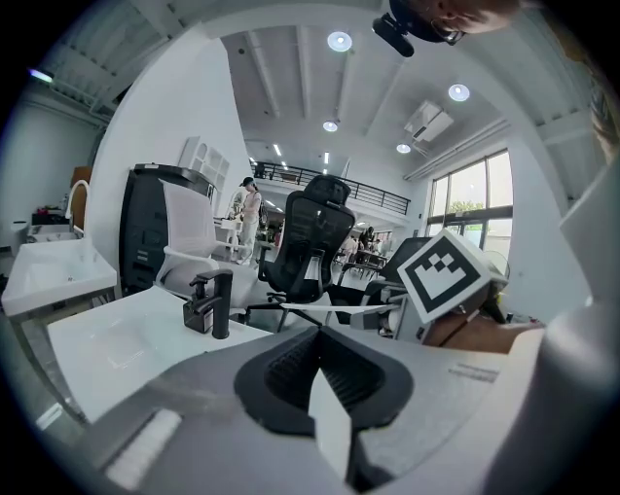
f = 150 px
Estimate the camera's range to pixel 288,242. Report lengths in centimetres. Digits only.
93.0
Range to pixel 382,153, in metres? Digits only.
5.080
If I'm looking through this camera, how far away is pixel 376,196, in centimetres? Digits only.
552.2
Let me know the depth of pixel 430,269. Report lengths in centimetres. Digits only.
10.7
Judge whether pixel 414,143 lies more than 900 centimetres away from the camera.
no
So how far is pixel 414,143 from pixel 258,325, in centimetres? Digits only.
667.0
